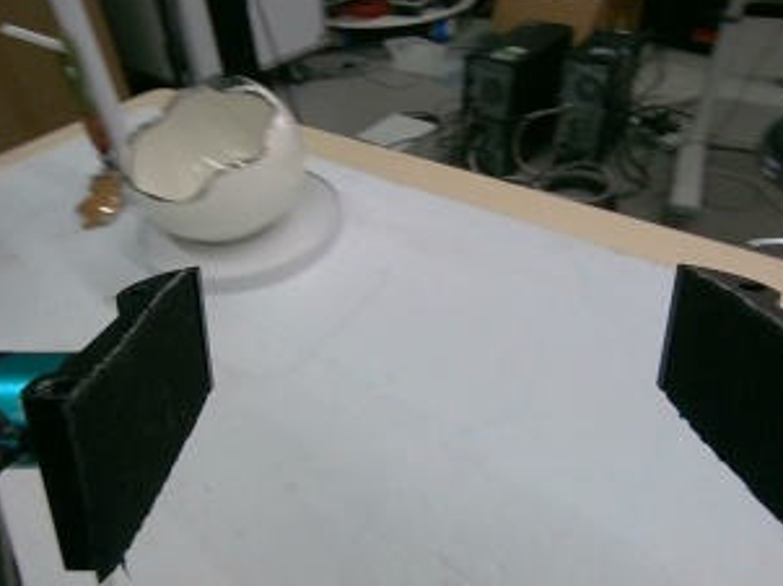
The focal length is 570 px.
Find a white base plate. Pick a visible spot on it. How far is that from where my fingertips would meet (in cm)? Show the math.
Where the fingertips would meet: at (420, 307), depth ~ 11.2 cm
White base plate: at (247, 263), depth ~ 41.8 cm
Ahead = object depth - fingertip depth = 41.8 - 11.2 = 30.6 cm
Right of the fingertips ~ -10.4 cm
Down from the fingertips ~ -1.5 cm
Straight-line distance = sqrt(ahead**2 + right**2 + down**2) = sqrt(30.6**2 + (-10.4)**2 + (-1.5)**2) = 32.4 cm
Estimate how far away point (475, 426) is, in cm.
31.0
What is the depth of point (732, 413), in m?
0.08
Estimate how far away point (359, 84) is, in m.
2.45
